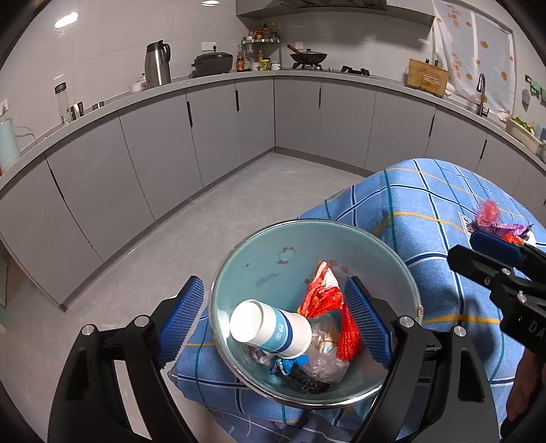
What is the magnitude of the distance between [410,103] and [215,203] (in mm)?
1475

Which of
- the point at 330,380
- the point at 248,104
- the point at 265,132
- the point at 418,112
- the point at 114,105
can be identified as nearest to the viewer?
the point at 330,380

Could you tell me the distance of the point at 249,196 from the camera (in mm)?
1386

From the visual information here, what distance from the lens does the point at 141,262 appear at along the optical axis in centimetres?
96.0

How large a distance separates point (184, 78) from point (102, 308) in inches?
67.93

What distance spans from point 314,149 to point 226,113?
78.8 centimetres

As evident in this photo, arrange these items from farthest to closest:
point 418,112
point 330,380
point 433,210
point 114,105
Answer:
point 418,112
point 114,105
point 433,210
point 330,380

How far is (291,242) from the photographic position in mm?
291

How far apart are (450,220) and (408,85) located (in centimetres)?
174.5

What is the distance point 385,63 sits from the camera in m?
1.253

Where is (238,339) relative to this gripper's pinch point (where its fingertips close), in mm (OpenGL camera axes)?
(-38, -91, -70)

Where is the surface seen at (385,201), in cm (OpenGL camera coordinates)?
(17.7, 3.5, -29.8)

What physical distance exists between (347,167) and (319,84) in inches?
27.40

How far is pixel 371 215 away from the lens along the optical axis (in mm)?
316

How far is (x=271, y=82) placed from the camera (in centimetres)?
143.1

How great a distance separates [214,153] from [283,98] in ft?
2.506

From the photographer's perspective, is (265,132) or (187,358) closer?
(187,358)

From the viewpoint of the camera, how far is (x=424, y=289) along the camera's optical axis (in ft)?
0.580

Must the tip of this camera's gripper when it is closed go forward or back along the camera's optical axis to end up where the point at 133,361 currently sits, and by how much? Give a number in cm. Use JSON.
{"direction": "back", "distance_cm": 8.6}

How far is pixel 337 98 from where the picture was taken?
1.278 metres

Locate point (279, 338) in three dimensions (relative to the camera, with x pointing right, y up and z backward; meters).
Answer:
(0.007, -0.126, -0.208)

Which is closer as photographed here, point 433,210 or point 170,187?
point 433,210

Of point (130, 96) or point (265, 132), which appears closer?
point (130, 96)

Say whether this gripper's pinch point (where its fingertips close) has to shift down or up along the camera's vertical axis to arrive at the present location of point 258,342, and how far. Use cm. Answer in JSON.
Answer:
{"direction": "down", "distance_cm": 9.0}

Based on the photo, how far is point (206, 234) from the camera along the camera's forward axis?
1125 mm

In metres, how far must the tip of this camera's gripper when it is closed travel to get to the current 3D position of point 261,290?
0.192

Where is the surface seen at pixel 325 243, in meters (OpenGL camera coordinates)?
(0.072, -0.028, -0.288)
